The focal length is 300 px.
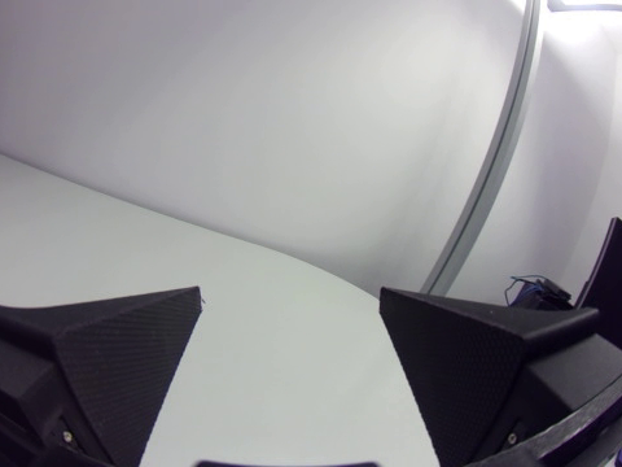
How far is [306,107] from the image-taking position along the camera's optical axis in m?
0.701

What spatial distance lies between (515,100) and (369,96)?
399mm

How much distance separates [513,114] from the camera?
1.863ft

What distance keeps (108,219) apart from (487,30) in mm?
1263

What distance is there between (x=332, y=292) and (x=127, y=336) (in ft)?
2.223

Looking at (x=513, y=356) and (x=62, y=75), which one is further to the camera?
(x=62, y=75)

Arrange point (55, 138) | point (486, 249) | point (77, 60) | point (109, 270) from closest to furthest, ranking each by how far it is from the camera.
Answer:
point (109, 270) < point (77, 60) < point (55, 138) < point (486, 249)

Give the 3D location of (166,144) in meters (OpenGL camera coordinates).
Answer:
(-0.366, 0.223, -0.662)

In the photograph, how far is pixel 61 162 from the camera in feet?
1.964

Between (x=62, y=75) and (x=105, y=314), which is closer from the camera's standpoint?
(x=105, y=314)

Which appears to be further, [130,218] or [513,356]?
[130,218]

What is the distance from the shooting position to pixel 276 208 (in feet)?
2.600

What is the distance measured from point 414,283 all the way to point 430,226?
218mm

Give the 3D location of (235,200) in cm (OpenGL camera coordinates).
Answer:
(-20.0, 8.7, -76.0)

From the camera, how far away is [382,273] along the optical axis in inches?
37.53

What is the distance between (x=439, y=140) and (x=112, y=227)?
0.914 meters

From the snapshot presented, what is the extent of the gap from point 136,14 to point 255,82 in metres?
0.387

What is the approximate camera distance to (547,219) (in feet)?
3.482

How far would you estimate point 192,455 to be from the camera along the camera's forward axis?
0.224m

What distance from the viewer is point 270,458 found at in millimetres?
260

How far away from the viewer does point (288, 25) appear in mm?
603

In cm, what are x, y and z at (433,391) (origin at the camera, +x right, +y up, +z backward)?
(3.7, -4.7, -7.4)

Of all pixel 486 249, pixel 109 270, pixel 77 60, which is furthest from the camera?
pixel 486 249
